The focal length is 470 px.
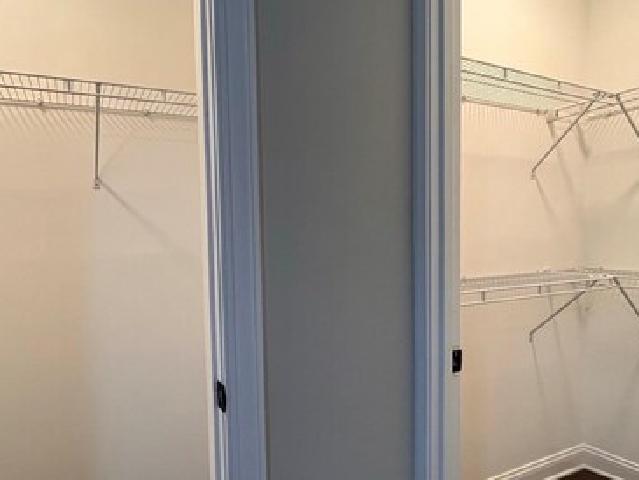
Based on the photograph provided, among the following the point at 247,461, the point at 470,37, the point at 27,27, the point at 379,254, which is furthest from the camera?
the point at 470,37

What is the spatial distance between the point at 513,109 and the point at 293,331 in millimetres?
1675

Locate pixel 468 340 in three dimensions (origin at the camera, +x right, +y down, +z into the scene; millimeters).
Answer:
(651, 450, 2068)

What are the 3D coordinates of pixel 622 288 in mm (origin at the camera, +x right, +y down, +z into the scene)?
(1460, 242, 2324)

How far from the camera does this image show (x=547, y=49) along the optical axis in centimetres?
235

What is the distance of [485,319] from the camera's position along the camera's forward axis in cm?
214

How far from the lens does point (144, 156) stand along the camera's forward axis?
6.32ft

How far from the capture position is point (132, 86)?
181 cm

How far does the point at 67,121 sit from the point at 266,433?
1.45 m

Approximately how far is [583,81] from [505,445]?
72.6 inches

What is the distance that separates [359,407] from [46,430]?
133 cm

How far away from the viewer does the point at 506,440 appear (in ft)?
7.27

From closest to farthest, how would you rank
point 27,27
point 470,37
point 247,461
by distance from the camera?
point 247,461 < point 27,27 < point 470,37

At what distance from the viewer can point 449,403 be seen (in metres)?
1.25

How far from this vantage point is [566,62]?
2.42 m

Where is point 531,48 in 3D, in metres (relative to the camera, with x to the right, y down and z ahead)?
(0.98, -0.88, 2.29)

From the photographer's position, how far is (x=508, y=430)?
7.28ft

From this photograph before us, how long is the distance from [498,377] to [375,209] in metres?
1.40

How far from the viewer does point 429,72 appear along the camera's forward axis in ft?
4.02

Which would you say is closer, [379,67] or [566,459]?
[379,67]

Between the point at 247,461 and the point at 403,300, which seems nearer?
the point at 247,461

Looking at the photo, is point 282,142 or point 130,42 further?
point 130,42

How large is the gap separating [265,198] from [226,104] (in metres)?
0.21
